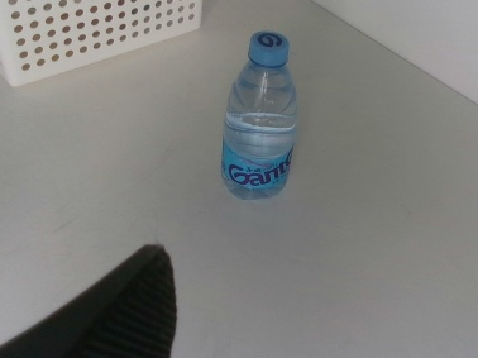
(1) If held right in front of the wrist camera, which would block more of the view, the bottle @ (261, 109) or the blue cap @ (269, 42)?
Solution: the bottle
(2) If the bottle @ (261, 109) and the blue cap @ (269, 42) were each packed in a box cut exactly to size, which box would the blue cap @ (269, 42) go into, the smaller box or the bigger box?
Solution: the smaller box
